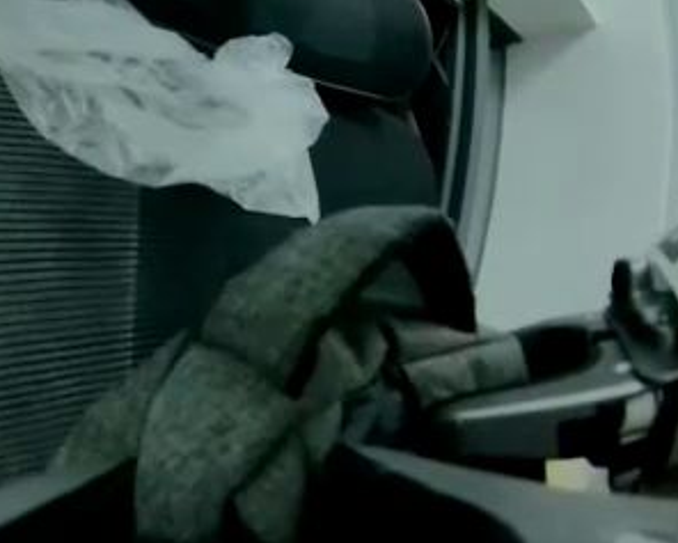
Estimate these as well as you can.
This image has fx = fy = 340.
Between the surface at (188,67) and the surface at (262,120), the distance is 55 mm.
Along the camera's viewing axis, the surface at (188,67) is 177 mm out.
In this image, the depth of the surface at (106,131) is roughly 134 mm.
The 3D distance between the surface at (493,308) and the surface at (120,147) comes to 1564 mm.
